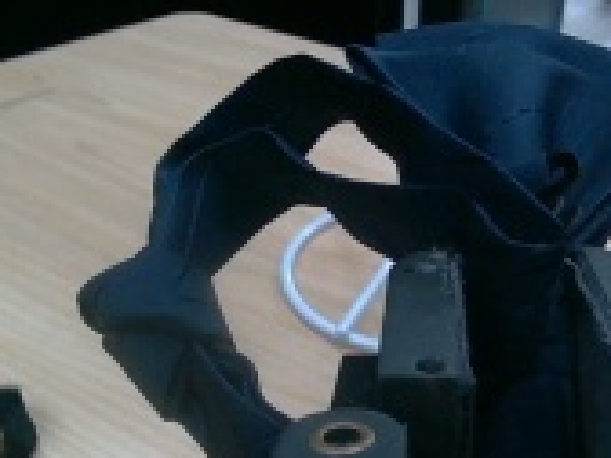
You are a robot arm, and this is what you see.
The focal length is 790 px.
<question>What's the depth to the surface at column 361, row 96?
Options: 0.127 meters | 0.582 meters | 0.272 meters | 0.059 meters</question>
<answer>0.127 meters</answer>
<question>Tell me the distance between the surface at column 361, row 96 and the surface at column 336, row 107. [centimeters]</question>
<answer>0.6 centimeters</answer>
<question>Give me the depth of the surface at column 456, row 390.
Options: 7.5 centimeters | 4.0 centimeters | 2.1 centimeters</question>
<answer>7.5 centimeters</answer>
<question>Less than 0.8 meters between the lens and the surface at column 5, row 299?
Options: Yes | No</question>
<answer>Yes</answer>
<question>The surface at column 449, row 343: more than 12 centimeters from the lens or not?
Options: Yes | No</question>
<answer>No</answer>
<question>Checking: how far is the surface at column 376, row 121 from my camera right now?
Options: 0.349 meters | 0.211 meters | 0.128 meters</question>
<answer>0.128 meters</answer>
